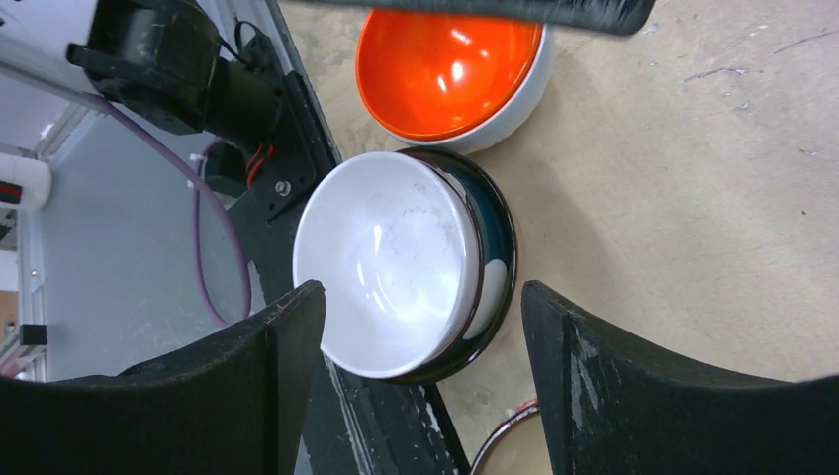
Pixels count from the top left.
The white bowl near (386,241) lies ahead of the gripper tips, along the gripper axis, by 82 mm.
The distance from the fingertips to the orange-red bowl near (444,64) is 179 mm.
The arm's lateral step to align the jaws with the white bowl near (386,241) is 23 mm left.
